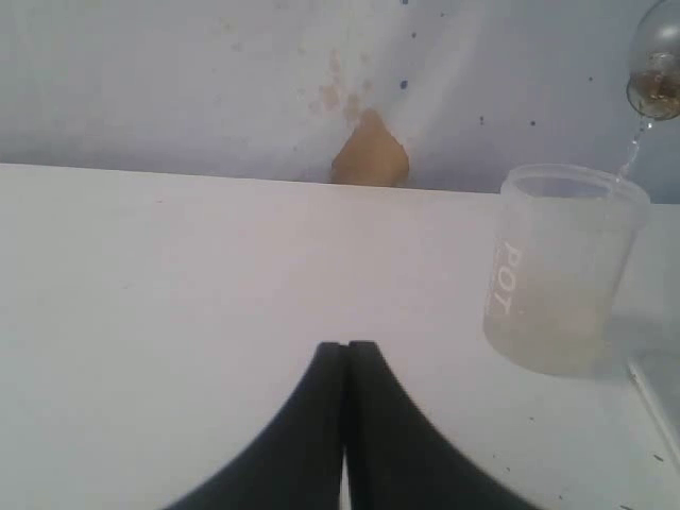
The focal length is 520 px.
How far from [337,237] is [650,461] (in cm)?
32.6

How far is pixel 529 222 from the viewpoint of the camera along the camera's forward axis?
1.141 ft

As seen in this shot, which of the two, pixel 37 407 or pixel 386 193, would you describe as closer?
pixel 37 407

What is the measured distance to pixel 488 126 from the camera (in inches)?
26.18

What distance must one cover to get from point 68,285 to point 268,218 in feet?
0.69

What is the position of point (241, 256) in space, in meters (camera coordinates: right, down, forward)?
(-0.094, 0.025, 0.509)

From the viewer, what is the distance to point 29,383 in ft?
1.20

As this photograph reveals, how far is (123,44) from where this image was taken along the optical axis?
2.002 ft

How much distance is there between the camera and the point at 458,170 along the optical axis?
2.318 ft

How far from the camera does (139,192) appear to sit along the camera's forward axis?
0.62 metres

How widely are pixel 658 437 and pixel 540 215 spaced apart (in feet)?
0.54

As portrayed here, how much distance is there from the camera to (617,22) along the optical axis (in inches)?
22.63

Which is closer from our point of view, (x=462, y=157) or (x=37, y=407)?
(x=37, y=407)

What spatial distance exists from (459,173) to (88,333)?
19.46 inches

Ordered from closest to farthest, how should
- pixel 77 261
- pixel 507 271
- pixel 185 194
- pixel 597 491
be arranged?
pixel 597 491, pixel 507 271, pixel 77 261, pixel 185 194

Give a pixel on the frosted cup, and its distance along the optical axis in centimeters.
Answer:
(563, 278), 35.7 centimeters

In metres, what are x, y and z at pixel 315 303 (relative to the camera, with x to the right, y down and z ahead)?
(-0.020, 0.062, 0.451)

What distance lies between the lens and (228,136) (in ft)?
2.23
